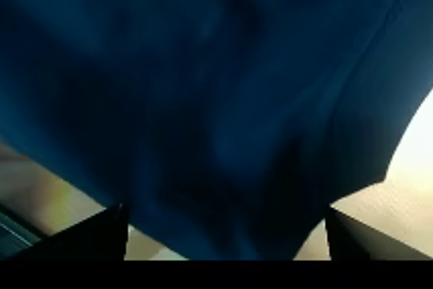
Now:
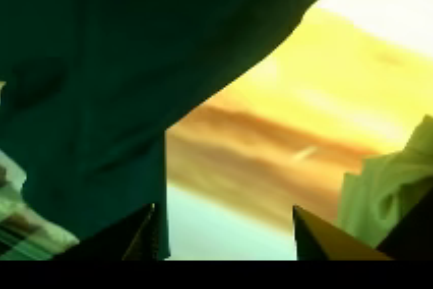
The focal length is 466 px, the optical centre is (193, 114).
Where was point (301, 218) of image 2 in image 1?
on the gripper
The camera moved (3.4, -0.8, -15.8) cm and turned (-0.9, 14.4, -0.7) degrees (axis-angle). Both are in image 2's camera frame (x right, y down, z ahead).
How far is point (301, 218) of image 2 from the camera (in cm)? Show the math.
Match in image 1: it moves with the camera, so can't triangulate
Depth ≈ 17.6 cm
